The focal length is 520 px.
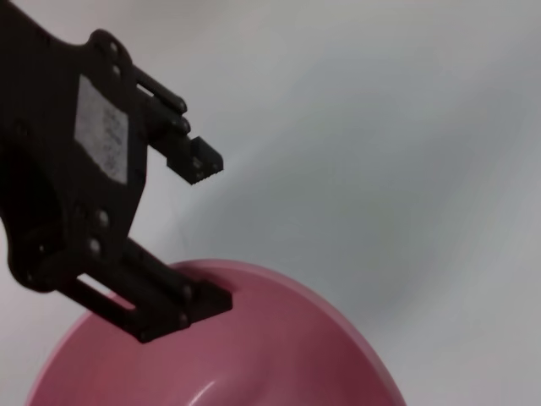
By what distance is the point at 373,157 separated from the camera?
0.254m

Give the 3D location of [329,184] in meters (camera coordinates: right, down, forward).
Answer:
(0.036, -0.006, 0.257)

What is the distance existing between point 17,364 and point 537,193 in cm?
25.9

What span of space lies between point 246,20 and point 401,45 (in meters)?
0.083

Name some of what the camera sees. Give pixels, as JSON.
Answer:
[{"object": "bowl", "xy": [279, 347]}]

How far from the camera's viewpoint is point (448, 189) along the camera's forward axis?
9.65 inches

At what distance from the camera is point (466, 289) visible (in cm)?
23.6

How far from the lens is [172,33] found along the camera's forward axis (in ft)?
0.954

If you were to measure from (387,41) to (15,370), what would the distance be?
24.8 cm

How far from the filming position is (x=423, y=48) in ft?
0.865

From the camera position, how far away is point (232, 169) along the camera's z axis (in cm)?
26.9

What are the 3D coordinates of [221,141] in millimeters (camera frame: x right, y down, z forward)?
(-19, -29, 273)

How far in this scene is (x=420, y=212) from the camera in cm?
24.5

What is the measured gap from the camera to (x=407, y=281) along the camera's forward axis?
0.790 ft
